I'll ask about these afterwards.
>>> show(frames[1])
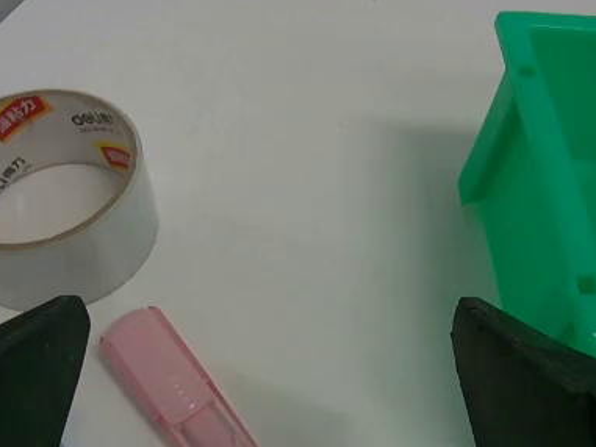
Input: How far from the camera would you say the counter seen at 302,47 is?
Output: 0.361m or so.
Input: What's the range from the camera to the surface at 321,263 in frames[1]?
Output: I'd say 0.267m.
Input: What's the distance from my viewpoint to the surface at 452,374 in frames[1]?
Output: Approximately 0.238m.
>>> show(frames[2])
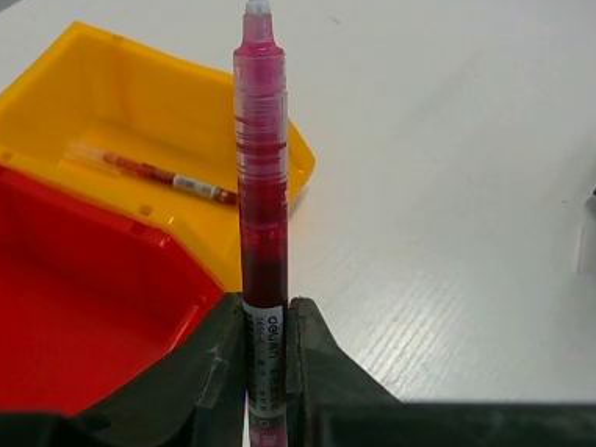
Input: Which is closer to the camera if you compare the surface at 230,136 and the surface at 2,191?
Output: The surface at 2,191, by the look of it.
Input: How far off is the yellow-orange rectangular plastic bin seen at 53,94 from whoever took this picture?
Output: 0.393m.
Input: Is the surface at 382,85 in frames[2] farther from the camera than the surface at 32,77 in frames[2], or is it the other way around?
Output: The surface at 382,85 in frames[2], it's more distant.
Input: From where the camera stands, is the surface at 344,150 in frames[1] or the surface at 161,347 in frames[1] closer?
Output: The nearer one is the surface at 161,347 in frames[1].
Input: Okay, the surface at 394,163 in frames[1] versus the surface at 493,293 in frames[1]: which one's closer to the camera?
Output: The surface at 493,293 in frames[1] is closest.
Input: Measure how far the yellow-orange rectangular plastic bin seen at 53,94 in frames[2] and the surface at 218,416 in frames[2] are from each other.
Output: 0.356m
